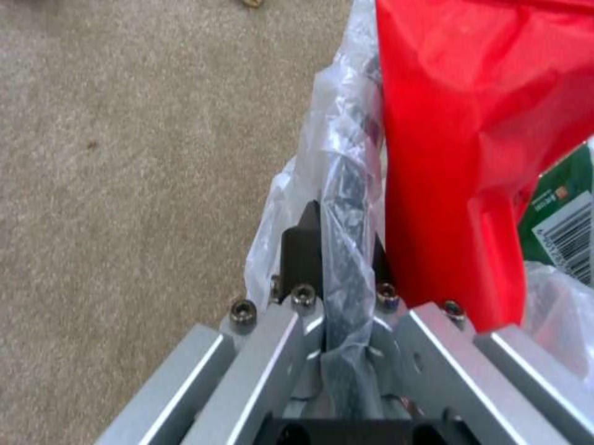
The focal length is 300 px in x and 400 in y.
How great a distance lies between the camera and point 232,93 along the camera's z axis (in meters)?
0.41

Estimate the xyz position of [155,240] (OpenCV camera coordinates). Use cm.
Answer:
(-15.5, 1.3, 33.2)

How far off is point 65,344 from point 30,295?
0.05 metres

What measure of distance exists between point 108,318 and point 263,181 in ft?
0.66

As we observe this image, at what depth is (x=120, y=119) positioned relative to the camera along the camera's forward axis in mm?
366

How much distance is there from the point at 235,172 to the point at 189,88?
11.2 centimetres

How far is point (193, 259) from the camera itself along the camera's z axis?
33.3 centimetres

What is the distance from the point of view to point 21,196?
31.9 centimetres

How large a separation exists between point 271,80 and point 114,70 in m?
0.20

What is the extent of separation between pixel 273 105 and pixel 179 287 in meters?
0.22

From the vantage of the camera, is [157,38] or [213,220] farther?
[157,38]

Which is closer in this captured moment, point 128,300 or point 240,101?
point 128,300

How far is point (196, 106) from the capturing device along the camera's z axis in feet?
1.28

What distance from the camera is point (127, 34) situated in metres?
0.40

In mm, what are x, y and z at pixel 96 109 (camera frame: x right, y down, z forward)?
(-243, -106, 364)

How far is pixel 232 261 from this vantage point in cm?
34.1

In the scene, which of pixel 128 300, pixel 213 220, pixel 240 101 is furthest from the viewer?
pixel 240 101

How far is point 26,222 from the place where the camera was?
1.026ft

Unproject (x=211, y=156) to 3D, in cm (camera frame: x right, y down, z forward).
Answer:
(-10.5, -6.4, 37.4)

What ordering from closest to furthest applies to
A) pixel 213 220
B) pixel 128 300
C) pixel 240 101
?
pixel 128 300
pixel 213 220
pixel 240 101

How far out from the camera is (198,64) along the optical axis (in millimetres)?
411

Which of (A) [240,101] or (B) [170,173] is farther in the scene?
(A) [240,101]

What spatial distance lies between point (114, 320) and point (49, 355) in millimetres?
57
